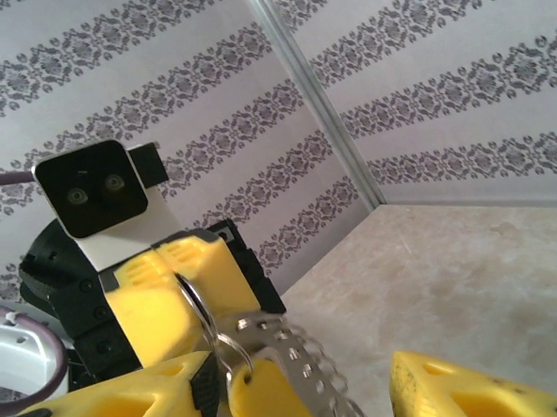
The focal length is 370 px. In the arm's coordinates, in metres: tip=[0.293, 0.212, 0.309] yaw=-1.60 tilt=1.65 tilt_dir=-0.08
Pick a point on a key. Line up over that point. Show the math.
Key: at (273, 409)
Going straight down, the gripper lands: below the picture
Offset right in the picture ≈ -0.028 m
Offset up in the picture ≈ 0.021 m
Picture right, in the arm's axes = (cos(yaw), sin(yaw)) = (cos(-1.60), sin(-1.60)) = (-0.029, -1.000)
Picture up, in the arm's axes = (-sin(yaw), cos(yaw)) = (1.000, -0.029)
Move = offset right * picture right + offset up * picture up = -0.028 * (-0.029, -1.000) + 0.021 * (1.000, -0.029) = (0.022, 0.027) m
Target = tip + move = (0.293, 0.212) + (0.022, 0.027) = (0.315, 0.239) m
Distance to move = sqrt(0.022^2 + 0.027^2) = 0.035 m
Lined up to begin with (within 0.02 m)? 0.035 >= 0.02, so no
